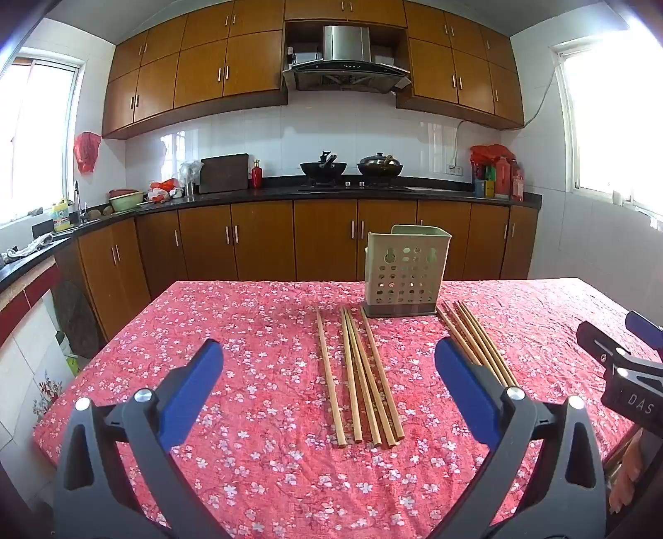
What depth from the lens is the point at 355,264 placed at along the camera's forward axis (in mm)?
1569

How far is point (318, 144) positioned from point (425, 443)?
78.01 inches

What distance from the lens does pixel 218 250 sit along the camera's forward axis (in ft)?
4.820

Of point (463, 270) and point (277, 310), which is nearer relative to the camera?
point (277, 310)

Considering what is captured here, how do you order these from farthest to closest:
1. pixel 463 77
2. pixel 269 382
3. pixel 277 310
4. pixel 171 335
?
pixel 463 77
pixel 277 310
pixel 171 335
pixel 269 382

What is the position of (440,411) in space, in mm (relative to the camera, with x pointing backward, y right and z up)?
(-222, 116, -149)

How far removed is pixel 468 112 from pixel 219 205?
1.960 meters

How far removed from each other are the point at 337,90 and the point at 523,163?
1691 millimetres

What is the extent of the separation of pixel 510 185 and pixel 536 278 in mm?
786

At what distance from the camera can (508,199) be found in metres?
1.540

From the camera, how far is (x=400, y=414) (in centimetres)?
22.6

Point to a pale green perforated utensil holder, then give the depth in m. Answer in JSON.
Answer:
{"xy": [401, 272], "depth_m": 0.383}

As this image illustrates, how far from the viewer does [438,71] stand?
1307mm

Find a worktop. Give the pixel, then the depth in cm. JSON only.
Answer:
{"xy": [249, 477], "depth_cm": 15.4}

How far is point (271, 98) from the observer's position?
1469 mm

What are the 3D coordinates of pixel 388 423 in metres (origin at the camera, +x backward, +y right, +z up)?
(-0.211, 0.056, -0.148)

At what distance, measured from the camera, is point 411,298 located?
404 millimetres

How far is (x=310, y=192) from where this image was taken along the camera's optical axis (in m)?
1.442

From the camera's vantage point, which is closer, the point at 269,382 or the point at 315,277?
the point at 269,382
